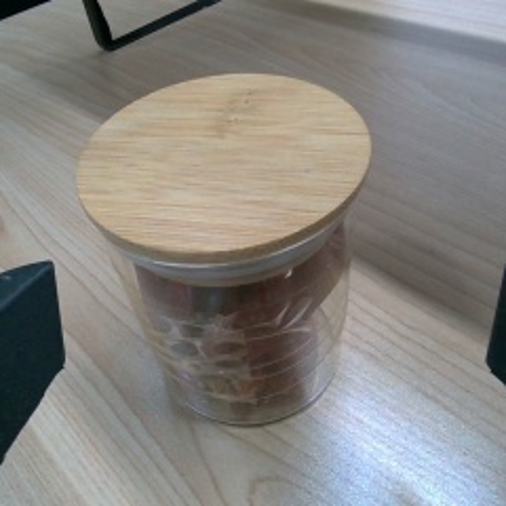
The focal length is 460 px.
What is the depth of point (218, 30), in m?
0.349
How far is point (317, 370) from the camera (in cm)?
11.7
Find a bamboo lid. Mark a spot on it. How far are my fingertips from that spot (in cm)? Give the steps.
Where the fingertips would meet: pixel (270, 280), depth ≈ 11.2 cm
Bamboo lid: pixel (222, 167), depth ≈ 8.5 cm
Ahead = object depth − fingertip depth = 8.5 − 11.2 = -2.7 cm
Right of the fingertips ≈ -1.1 cm
Down from the fingertips ≈ -2.2 cm
Distance = √(ahead² + right² + down²) = √((-2.7)² + (-1.1)² + (-2.2)²) = 3.7 cm
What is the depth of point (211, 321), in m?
0.088
